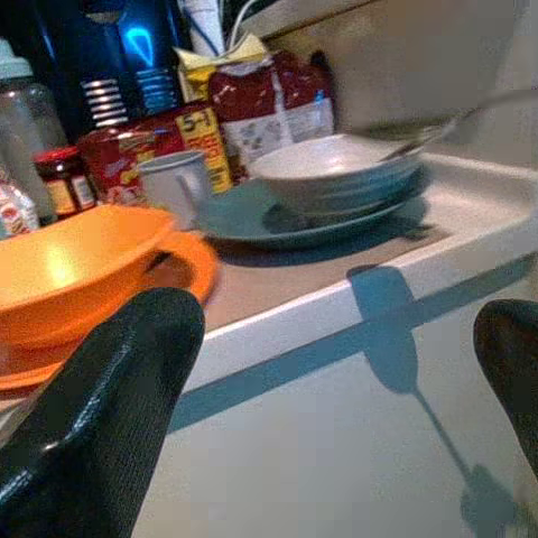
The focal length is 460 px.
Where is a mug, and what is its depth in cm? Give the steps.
Position in the image: (175, 179)
Opposite edges: (147, 199), (209, 184)
Apparent size = √((209 - 147)² + (199 - 184)²) = 64 px
Physical size ≈ 6.9 cm
Depth = focal length · physical size / apparent size = 460 · 6.9 / 64 = 49.6 cm
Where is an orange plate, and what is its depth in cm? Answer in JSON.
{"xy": [33, 311], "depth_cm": 25.1}
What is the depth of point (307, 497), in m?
0.396
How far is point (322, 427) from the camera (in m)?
0.374
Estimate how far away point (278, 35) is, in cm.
71.1
